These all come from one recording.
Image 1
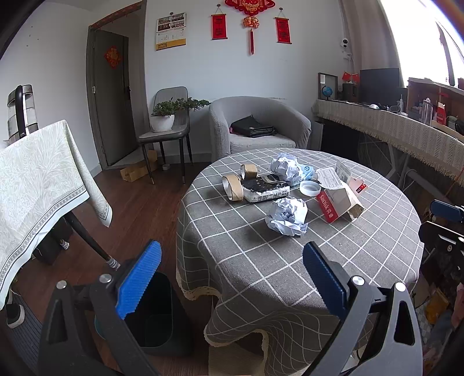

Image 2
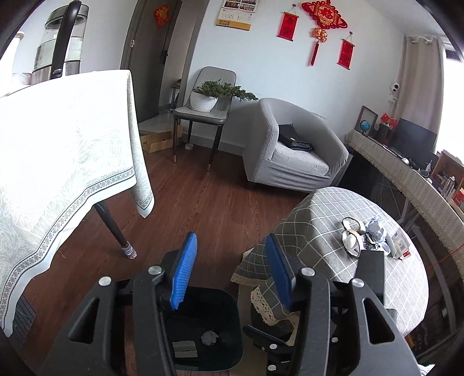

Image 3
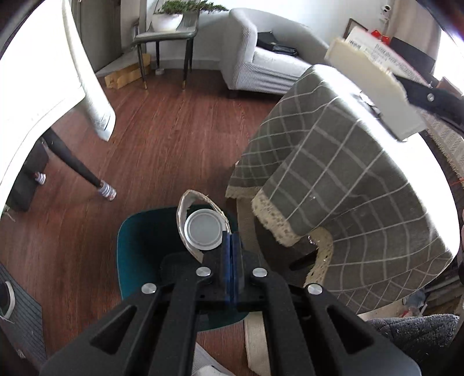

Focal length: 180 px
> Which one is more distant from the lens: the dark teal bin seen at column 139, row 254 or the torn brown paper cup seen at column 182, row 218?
dark teal bin
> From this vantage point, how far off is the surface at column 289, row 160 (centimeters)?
22.0
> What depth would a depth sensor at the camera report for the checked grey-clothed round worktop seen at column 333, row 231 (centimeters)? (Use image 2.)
31.2
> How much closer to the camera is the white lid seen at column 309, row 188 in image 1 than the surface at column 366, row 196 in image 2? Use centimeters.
123.7
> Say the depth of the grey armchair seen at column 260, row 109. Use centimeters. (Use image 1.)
146.4
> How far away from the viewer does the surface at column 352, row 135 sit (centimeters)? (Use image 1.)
138.3
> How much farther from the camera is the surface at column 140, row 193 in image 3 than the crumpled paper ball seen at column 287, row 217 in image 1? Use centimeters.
41.5
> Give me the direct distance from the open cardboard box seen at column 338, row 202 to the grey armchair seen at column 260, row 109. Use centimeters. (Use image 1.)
146.1
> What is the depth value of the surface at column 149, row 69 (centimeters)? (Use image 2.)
180.2
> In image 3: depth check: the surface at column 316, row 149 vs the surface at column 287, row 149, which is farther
surface at column 287, row 149
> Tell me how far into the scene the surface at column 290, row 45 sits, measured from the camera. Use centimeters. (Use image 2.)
113.7
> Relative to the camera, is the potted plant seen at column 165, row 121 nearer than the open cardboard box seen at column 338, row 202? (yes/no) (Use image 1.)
No.
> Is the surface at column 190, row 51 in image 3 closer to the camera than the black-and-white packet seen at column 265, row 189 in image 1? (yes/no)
No.
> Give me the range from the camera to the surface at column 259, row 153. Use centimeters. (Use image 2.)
110.1
